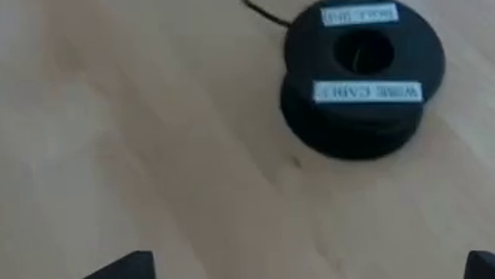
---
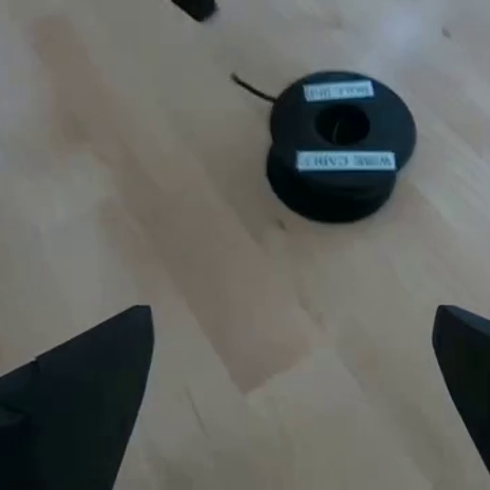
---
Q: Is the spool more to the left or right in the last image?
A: Right
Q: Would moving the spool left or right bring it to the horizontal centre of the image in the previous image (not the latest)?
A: Left
